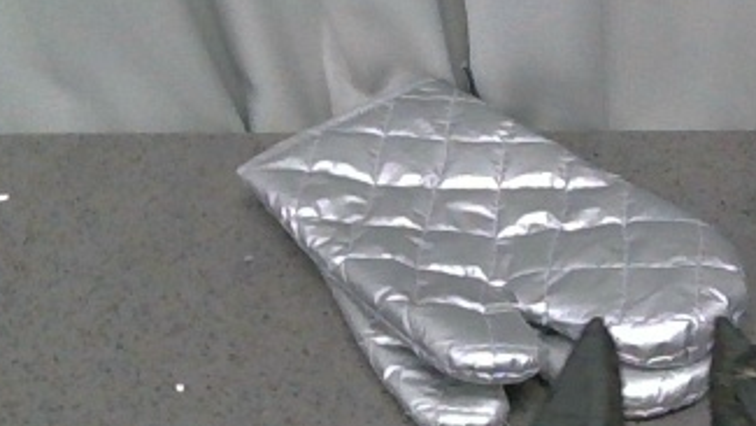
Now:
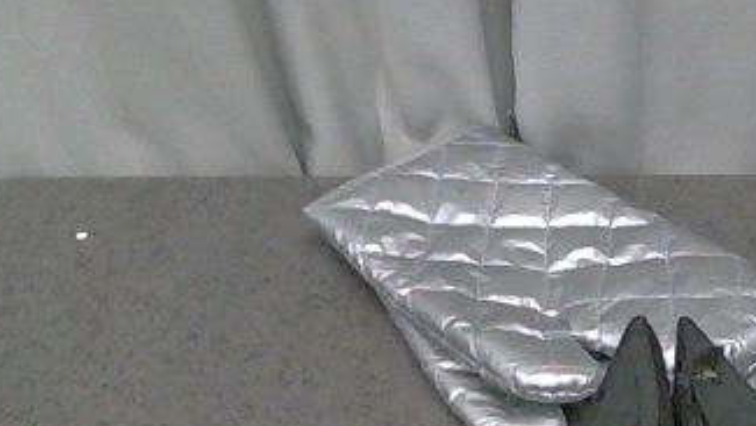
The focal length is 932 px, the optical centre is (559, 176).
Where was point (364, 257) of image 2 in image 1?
[297, 221]
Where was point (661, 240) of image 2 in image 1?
[620, 204]
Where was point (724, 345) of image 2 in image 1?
[684, 322]
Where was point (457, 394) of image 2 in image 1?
[392, 372]
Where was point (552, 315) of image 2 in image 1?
[498, 286]
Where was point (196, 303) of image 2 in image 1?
[121, 271]
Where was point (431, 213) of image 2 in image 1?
[374, 173]
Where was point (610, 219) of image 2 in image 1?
[566, 181]
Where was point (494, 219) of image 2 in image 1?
[441, 180]
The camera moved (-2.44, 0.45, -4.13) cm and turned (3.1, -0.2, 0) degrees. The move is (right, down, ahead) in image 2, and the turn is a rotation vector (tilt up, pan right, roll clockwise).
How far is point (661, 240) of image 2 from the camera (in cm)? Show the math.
Same point in image 1: (620, 204)
Lens distortion: small
Without the rotation = (620, 204) rotated by (-3.1, 0.2, 0) degrees = (623, 255)
Parallax in x = 623 - 661 = -38 px
Pixels from centre = 623 - 559 = 64 px
Depth = (focal length · move right - pixels from centre · move ahead) / parallax = (932 · (-2.44) - 64 · (-4.13)) / (-38) = (-2274.08 - (-264.32)) / (-38) = -2009.76 / (-38) = 52.9 cm
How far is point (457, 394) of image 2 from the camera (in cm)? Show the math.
Same point in image 1: (392, 372)
Lens distortion: small
Without the rotation = (392, 372) rotated by (-3.1, 0.2, 0) degrees = (393, 425)
Parallax in x = 393 - 457 = -64 px
Pixels from centre = 393 - 559 = -166 px
Depth = (focal length · move right - pixels from centre · move ahead) / parallax = (932 · (-2.44) - (-166) · (-4.13)) / (-64) = (-2274.08 - 685.58) / (-64) = -2959.66 / (-64) = 46.2 cm
